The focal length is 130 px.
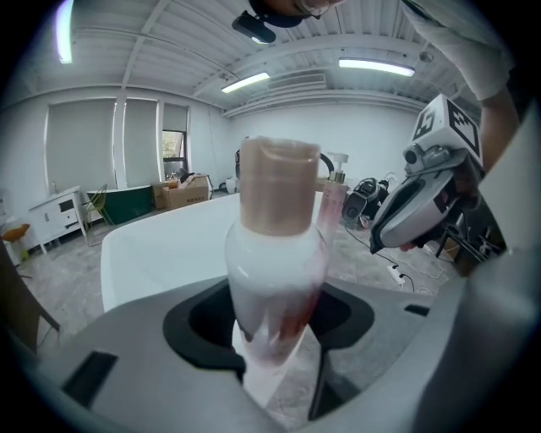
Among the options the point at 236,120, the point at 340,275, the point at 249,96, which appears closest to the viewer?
the point at 340,275

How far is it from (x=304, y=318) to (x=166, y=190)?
2.681m

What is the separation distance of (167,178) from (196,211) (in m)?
3.427

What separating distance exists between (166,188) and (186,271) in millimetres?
2297

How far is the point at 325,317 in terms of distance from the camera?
8.1 centimetres

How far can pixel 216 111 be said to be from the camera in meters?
3.379

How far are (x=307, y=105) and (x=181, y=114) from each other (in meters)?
3.454

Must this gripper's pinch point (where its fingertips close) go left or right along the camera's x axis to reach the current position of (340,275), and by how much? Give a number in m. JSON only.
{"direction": "right", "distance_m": 0.632}

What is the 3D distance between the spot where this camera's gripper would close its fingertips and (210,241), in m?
0.724

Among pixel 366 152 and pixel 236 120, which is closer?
pixel 366 152

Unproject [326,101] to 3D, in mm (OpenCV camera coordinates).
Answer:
(1390, -2762, 2349)

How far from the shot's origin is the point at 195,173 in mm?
2432

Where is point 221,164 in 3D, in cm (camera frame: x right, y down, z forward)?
(-168.4, -173.7, 415.9)

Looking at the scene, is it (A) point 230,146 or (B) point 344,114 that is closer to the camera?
(B) point 344,114

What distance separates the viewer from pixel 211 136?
355.6 centimetres

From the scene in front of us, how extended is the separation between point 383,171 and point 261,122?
141.85 inches

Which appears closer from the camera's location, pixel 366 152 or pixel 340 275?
pixel 340 275

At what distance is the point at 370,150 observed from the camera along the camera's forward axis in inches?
92.41

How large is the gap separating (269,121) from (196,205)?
12.250 feet

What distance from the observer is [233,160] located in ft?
14.906

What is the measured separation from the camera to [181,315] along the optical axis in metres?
0.068

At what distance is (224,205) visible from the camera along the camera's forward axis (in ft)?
2.929

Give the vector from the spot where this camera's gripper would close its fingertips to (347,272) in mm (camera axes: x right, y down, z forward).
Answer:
(712, 498, 911)

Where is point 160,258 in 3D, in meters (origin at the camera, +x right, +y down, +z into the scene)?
(-0.567, 0.231, 0.518)

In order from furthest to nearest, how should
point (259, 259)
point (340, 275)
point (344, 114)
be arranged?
1. point (344, 114)
2. point (340, 275)
3. point (259, 259)

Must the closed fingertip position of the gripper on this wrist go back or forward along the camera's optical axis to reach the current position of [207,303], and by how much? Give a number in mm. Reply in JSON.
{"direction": "back", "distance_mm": 32}

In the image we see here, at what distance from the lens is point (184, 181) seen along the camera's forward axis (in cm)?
229.4
